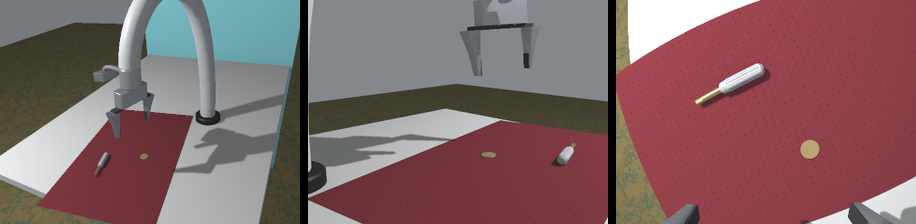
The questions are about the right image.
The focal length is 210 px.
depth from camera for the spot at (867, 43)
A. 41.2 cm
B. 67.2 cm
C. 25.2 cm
C.

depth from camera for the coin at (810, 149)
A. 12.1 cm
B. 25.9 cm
B.

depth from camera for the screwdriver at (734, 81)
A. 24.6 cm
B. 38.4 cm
A.

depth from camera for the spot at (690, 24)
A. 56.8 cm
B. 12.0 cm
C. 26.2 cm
C.

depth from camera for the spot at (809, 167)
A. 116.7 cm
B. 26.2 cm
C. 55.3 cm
B.

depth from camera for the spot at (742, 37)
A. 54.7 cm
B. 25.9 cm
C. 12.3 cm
B.

